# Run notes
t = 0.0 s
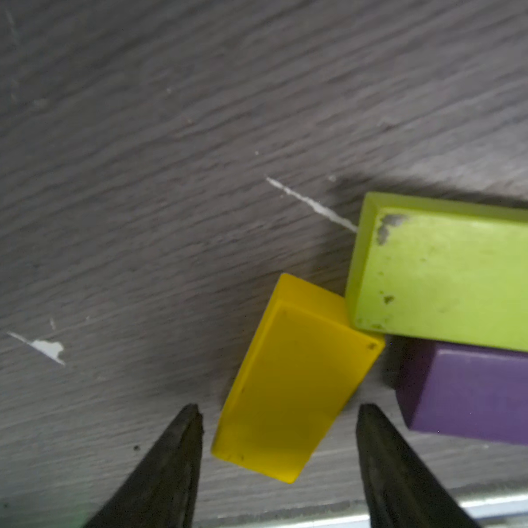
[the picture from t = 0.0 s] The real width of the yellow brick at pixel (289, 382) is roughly 3cm.
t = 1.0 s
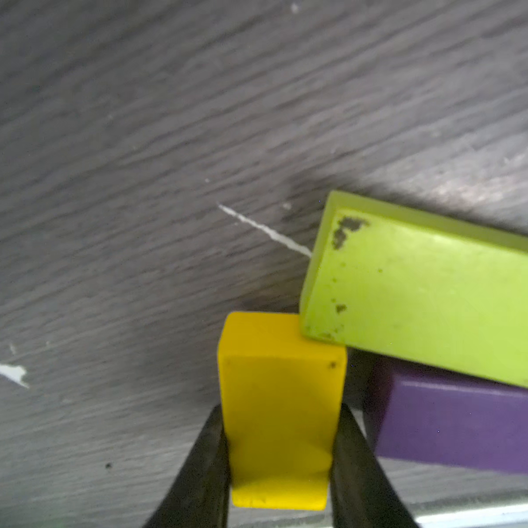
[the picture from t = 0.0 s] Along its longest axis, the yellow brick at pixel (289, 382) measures 6cm.
